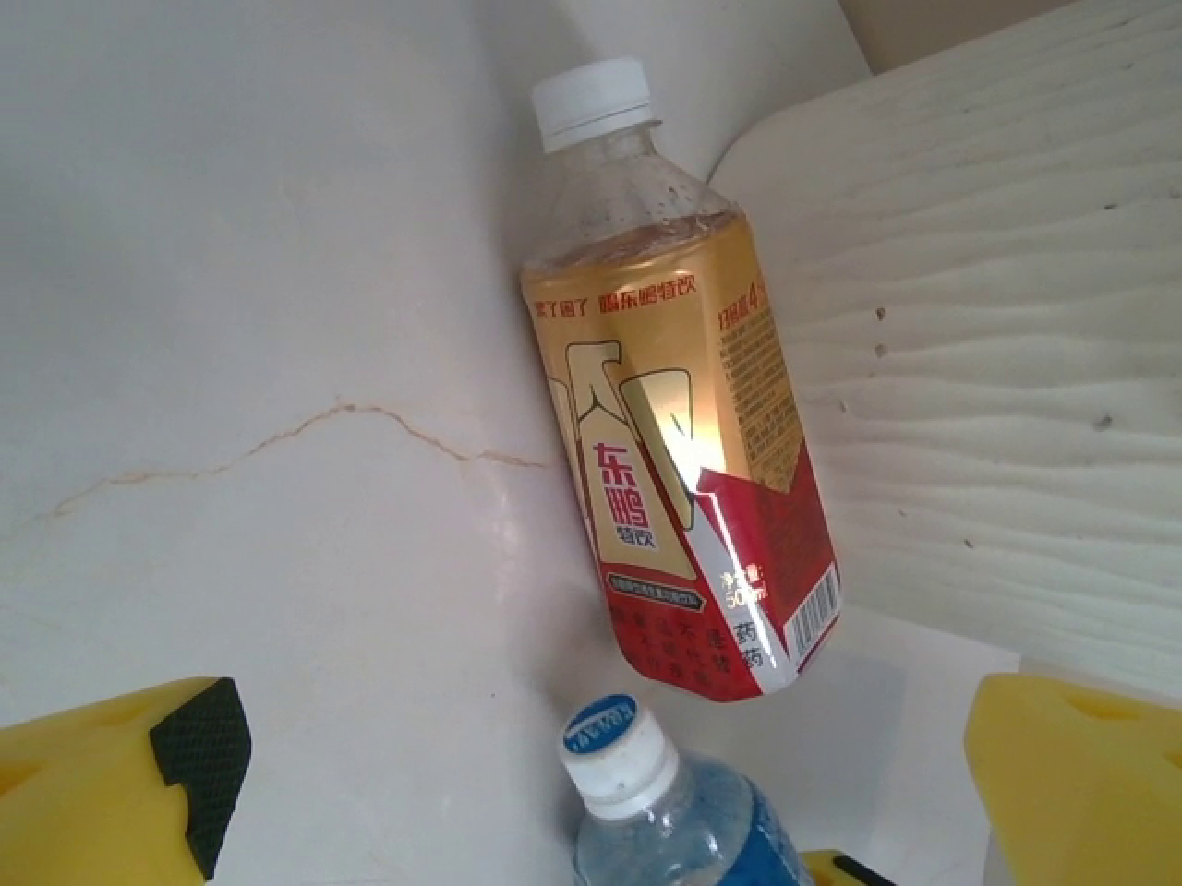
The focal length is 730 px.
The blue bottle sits 209 mm from the camera.
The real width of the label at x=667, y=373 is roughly 67 mm.
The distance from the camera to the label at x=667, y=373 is 182 mm.
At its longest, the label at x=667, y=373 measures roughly 135 mm.
